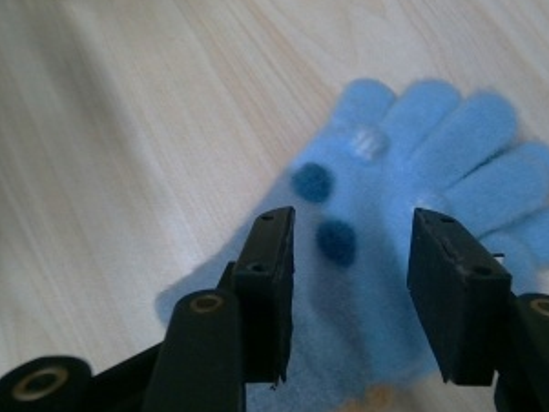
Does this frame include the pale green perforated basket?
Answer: no
